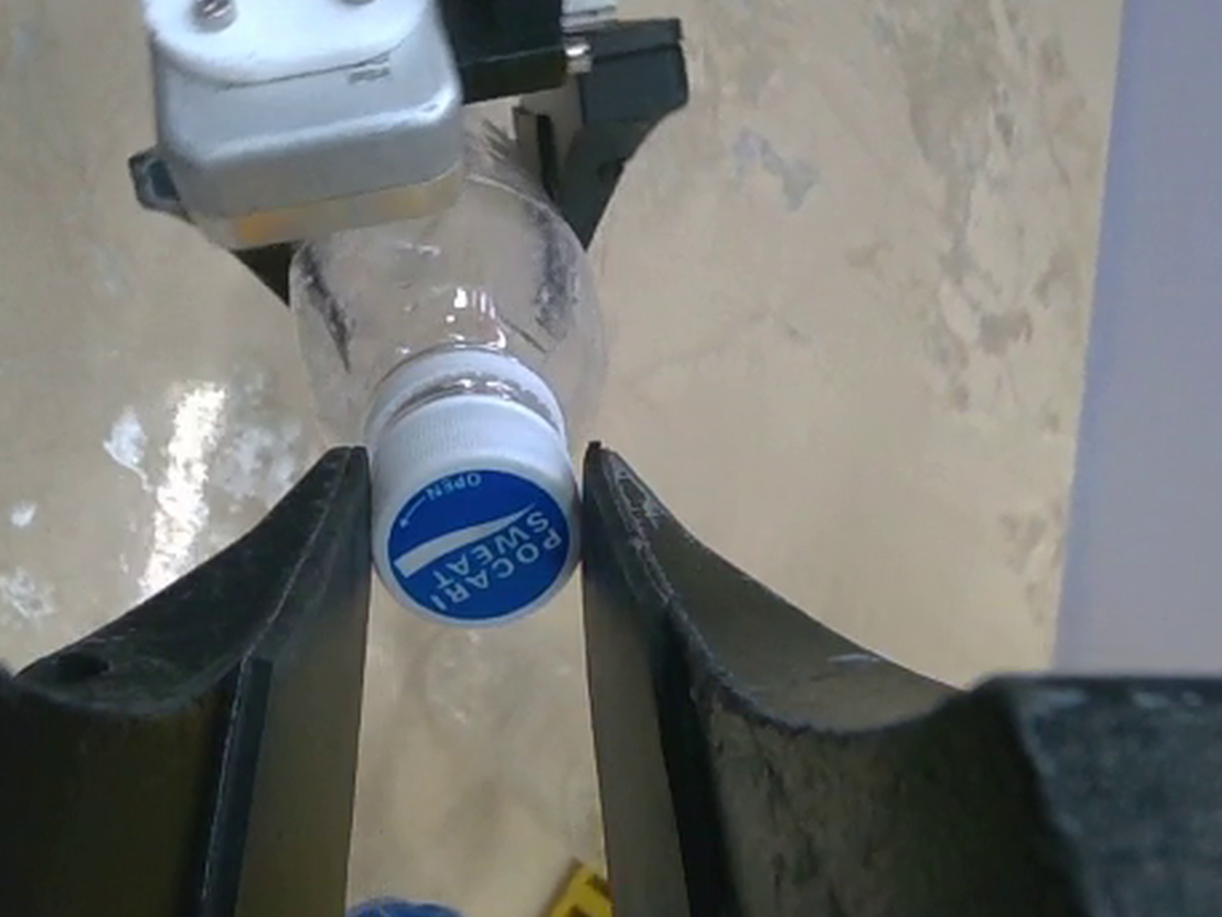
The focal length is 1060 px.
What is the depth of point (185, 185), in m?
0.147
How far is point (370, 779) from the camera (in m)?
0.463
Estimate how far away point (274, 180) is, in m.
0.147
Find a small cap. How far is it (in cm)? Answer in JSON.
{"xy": [474, 487], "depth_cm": 13.2}
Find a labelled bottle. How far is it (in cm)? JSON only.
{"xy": [450, 327], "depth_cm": 16.8}
